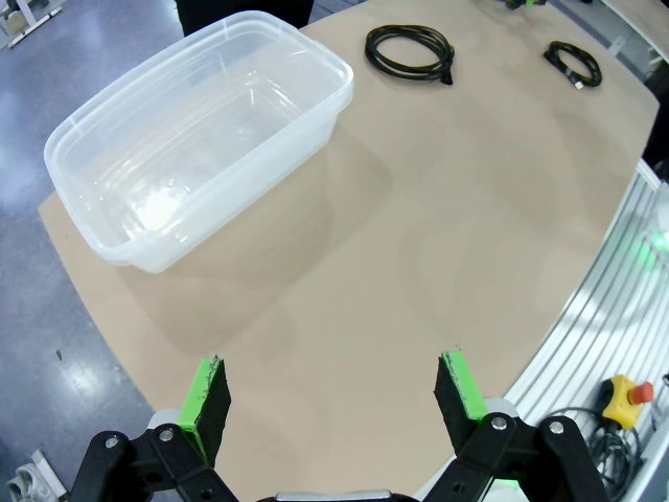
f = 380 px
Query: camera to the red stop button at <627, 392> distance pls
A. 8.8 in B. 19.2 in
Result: B. 19.2 in
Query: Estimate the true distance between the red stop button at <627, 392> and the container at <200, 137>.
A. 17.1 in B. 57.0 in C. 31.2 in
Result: C. 31.2 in
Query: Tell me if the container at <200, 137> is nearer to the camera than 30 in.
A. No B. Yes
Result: B. Yes
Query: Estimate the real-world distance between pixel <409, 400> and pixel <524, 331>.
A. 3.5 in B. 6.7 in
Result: B. 6.7 in
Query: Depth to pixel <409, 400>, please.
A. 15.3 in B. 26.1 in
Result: A. 15.3 in
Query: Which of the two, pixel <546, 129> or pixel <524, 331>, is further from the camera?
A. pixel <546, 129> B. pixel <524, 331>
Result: A. pixel <546, 129>
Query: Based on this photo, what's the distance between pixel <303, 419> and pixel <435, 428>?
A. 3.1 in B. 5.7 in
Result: B. 5.7 in
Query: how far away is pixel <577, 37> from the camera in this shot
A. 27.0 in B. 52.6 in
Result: A. 27.0 in
